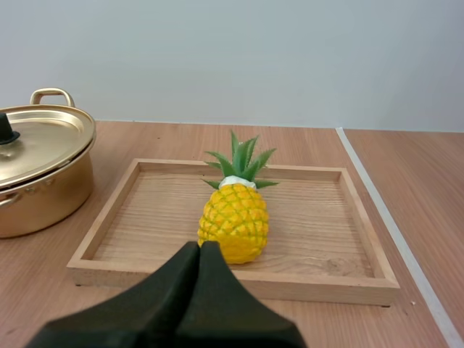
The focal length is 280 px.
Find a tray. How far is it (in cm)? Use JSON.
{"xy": [322, 255], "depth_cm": 25.4}
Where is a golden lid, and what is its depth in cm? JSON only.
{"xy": [55, 132], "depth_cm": 30.3}
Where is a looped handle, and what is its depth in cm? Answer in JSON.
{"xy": [39, 93], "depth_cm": 35.3}
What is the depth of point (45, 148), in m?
0.28
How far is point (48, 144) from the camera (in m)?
0.28
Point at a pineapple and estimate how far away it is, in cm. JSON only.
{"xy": [234, 220], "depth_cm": 21.4}
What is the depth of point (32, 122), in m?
0.32
